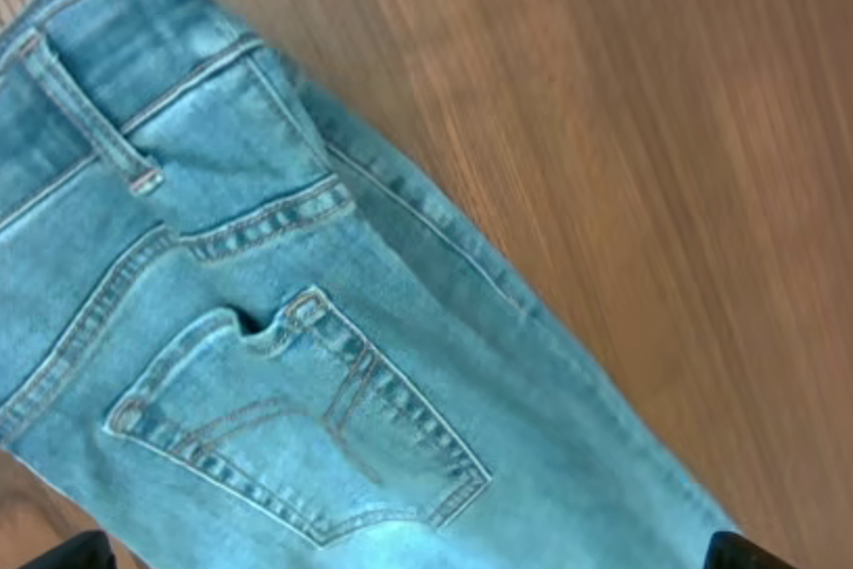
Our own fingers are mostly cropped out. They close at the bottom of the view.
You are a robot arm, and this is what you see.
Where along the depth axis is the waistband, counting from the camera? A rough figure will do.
25 centimetres

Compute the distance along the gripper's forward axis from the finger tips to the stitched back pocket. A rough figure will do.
18 centimetres

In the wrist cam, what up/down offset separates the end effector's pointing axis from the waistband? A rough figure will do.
up: 4 centimetres

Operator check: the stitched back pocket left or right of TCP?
left

